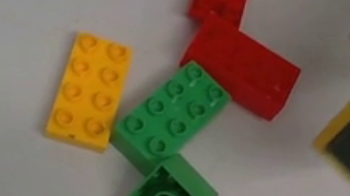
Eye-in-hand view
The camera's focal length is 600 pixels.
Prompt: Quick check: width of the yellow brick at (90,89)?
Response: 3.2 centimetres.

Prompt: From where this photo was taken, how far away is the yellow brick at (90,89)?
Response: 31.9 centimetres.

